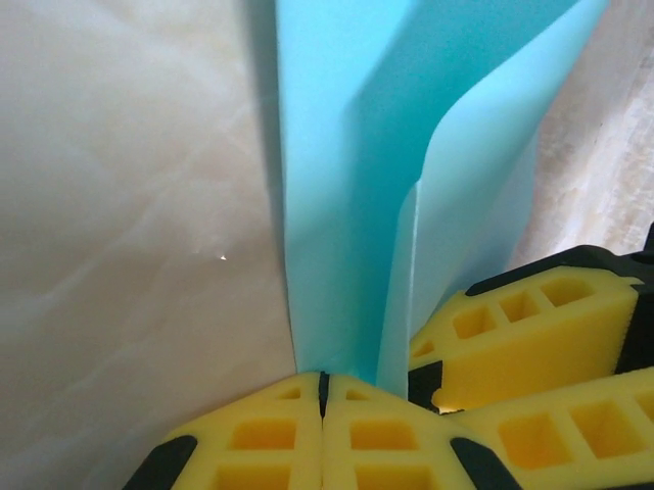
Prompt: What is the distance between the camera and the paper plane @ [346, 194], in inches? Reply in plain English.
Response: The distance between the lens and the paper plane @ [346, 194] is 3.0 inches.

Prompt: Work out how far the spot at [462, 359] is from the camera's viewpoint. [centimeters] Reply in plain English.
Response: The camera sees the spot at [462, 359] at a depth of 9.5 centimeters.

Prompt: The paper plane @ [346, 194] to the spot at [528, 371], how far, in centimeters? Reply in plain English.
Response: From the paper plane @ [346, 194] to the spot at [528, 371] it is 6.3 centimeters.

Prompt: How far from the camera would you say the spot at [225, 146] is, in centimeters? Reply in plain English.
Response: In camera coordinates, the spot at [225, 146] has a depth of 6.1 centimeters.

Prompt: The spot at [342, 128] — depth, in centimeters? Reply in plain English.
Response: In this image, the depth of the spot at [342, 128] is roughly 7.1 centimeters.

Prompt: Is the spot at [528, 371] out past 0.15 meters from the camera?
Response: no

